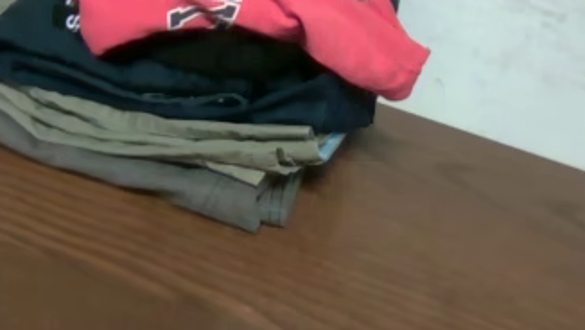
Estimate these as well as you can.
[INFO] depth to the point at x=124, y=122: 40cm
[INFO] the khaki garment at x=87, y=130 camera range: 40cm
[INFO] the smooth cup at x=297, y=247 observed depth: Not found
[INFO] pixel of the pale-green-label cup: Can't see any pale-green-label cup
